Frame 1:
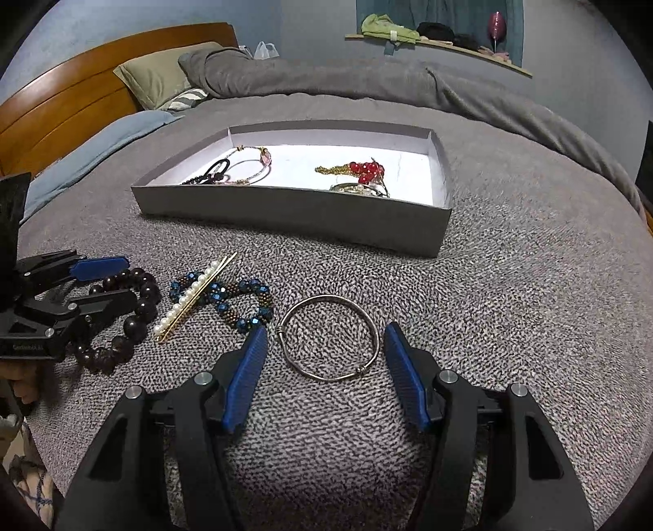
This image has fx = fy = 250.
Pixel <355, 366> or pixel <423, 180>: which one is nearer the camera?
Pixel <355, 366>.
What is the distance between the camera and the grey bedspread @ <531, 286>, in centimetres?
12.0 centimetres.
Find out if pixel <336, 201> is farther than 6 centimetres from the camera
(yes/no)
Yes.
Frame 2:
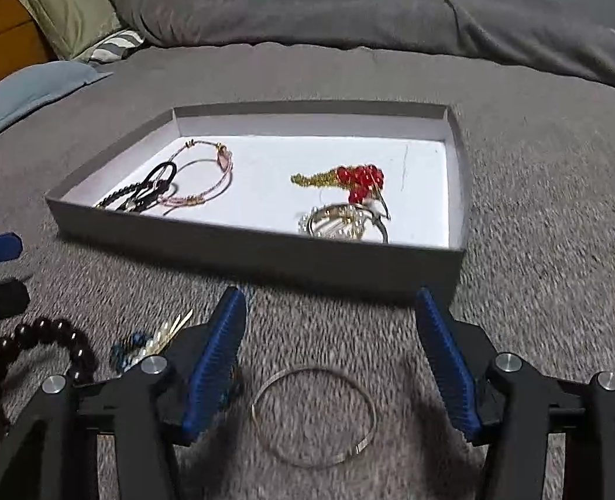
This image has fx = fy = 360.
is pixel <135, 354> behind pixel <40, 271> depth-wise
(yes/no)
No.
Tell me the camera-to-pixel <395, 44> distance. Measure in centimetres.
60.9 centimetres.
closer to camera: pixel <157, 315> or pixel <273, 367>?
Pixel <273, 367>.
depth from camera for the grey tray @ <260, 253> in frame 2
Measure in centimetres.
17.5 centimetres.
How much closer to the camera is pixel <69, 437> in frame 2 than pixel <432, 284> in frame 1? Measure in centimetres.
7.3 centimetres.
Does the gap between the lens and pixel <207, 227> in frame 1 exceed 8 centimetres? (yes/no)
Yes.
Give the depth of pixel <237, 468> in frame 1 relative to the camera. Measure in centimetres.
6.8 centimetres.
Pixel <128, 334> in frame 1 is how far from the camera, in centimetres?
10.3 centimetres.
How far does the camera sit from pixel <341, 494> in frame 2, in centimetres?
10.2 centimetres.
